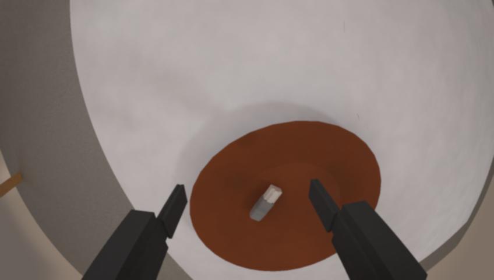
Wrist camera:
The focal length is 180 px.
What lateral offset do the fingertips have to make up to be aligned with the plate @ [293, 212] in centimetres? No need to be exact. Close to 5 centimeters to the right.
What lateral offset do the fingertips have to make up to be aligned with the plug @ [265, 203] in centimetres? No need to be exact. Close to 2 centimeters to the right.
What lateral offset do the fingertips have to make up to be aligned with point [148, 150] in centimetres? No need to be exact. Close to 10 centimeters to the left.
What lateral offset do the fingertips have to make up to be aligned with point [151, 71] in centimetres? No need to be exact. Close to 9 centimeters to the left.
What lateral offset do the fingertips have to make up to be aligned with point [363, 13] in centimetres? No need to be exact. Close to 11 centimeters to the right.
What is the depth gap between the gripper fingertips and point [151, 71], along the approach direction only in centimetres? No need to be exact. About 6 centimeters along the axis.
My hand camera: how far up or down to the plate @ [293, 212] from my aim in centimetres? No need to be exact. About 7 centimeters down.
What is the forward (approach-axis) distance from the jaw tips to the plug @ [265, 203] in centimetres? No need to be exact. About 5 centimeters, forward only.
